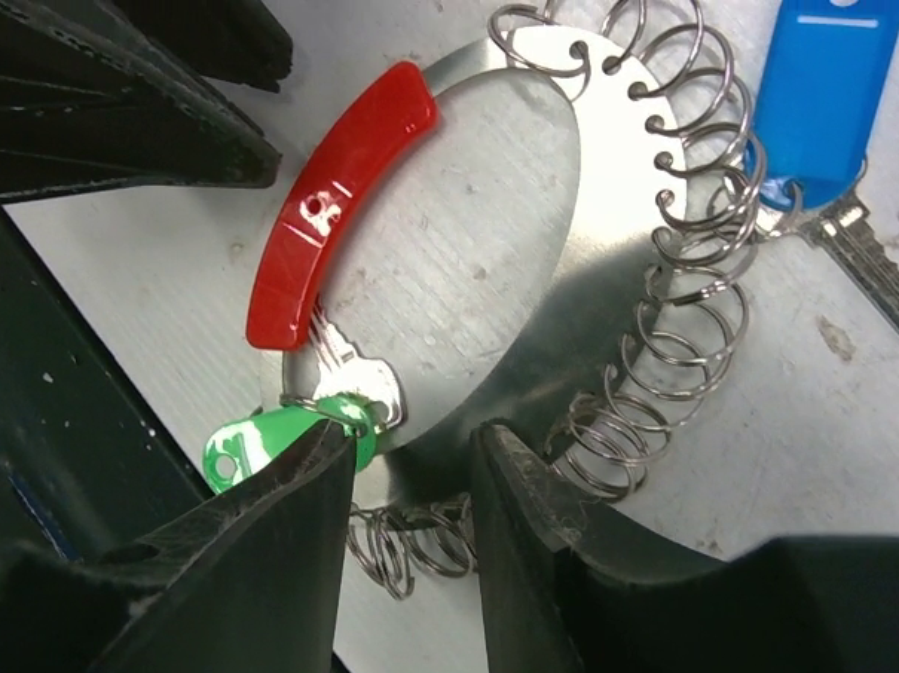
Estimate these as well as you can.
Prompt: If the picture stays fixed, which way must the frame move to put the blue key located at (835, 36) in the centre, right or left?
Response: Right

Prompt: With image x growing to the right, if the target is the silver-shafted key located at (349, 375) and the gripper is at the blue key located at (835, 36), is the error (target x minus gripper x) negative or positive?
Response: Negative

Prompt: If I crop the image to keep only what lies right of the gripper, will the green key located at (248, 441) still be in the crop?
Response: No

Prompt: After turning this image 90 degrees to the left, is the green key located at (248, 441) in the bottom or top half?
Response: Bottom

